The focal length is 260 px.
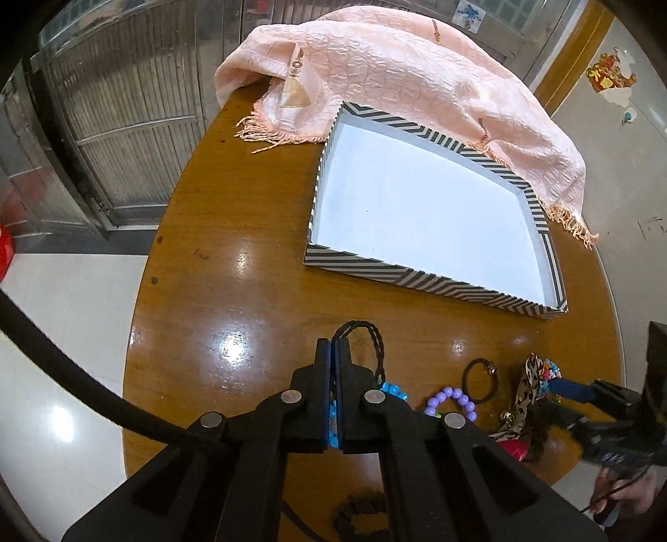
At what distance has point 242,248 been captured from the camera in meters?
0.212

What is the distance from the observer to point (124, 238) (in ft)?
3.203

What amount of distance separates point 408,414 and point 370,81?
394mm

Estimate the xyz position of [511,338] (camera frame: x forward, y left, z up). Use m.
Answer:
(0.230, -0.197, -0.065)

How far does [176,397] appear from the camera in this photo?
0.501ft

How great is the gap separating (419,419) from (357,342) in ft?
0.424

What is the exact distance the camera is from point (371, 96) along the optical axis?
1.023ft

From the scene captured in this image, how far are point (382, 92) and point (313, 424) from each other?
1.336 feet

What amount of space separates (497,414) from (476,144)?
441 millimetres

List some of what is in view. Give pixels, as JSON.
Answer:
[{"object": "black cord", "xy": [367, 334]}]

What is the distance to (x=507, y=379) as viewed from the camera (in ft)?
0.688

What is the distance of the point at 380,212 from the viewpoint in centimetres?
25.1

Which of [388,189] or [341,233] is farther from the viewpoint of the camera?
[388,189]

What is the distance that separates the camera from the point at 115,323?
2.693 ft

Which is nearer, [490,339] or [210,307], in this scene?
[210,307]

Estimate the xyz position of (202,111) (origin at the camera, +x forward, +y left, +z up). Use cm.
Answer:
(57.1, 39.6, 50.8)

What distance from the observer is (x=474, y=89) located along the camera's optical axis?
1.022ft

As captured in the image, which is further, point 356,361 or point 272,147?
point 272,147
